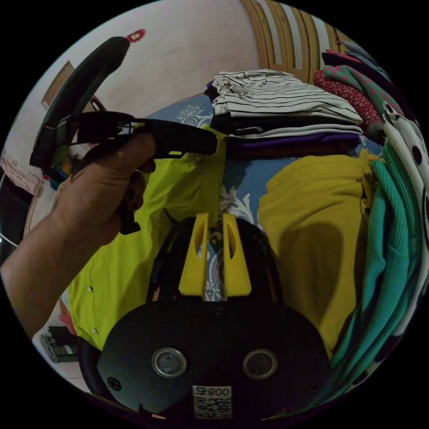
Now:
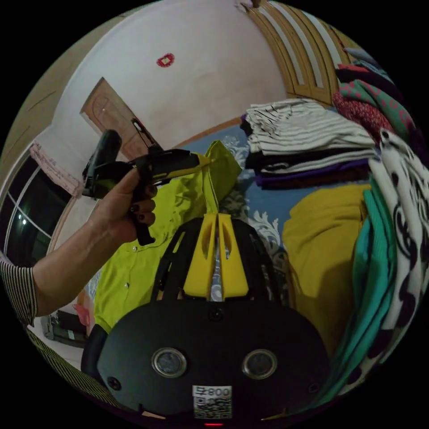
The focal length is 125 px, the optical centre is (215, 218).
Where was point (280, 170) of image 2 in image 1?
[252, 135]
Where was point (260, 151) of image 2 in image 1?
[227, 112]
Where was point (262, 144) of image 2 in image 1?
[229, 105]
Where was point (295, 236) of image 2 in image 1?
[276, 216]
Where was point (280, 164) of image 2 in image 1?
[252, 128]
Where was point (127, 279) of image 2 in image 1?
[89, 283]
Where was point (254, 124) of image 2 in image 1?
[221, 86]
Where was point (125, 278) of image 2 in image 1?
[87, 281]
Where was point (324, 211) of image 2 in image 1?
[316, 183]
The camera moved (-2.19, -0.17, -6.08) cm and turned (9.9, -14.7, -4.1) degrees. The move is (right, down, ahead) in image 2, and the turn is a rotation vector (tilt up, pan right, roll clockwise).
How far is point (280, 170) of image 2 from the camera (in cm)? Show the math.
In image 1: (252, 135)
Lens distortion: too large to triangulate
Depth by eye: about 26.5 cm
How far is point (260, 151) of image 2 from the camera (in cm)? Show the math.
In image 1: (227, 112)
Lens distortion: too large to triangulate
Depth by eye: about 26.8 cm
